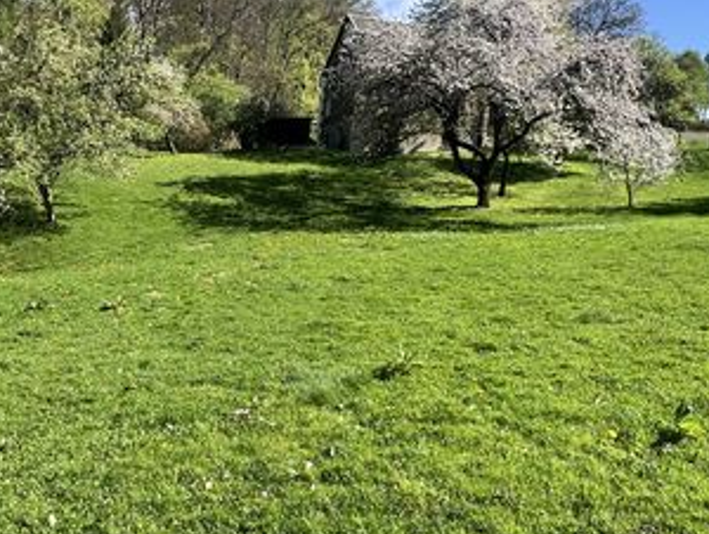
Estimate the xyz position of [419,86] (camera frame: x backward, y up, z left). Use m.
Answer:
(-24.82, 6.64, -2.23)

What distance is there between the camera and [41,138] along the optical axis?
19.7 meters

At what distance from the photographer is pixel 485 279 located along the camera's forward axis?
524 inches

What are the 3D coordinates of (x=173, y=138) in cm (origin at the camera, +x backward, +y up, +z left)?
(-4233, 835, 1171)

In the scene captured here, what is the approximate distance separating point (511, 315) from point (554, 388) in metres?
3.09

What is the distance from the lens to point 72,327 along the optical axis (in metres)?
10.8

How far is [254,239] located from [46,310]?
8.68 m

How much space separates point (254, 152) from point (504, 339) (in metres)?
34.8

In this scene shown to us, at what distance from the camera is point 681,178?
41760 mm

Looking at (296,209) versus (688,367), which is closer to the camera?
(688,367)

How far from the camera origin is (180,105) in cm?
2802

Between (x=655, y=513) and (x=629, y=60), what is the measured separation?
24311mm

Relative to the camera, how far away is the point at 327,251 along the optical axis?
55.7ft

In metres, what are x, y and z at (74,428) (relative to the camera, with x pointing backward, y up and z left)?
(-6.80, -1.61, 2.85)

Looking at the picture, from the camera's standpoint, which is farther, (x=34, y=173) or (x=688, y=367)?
(x=34, y=173)

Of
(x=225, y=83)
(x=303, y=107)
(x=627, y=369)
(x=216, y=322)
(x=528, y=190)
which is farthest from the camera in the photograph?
(x=303, y=107)

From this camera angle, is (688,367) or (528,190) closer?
(688,367)

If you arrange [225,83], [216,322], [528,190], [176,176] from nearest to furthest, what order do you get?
[216,322]
[176,176]
[528,190]
[225,83]

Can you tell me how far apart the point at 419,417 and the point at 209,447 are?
6.81 ft

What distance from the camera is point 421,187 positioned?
106 ft

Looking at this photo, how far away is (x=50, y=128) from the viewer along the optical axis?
1994 cm

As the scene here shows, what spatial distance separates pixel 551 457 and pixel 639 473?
2.12ft

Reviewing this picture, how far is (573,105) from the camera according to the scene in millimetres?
25220
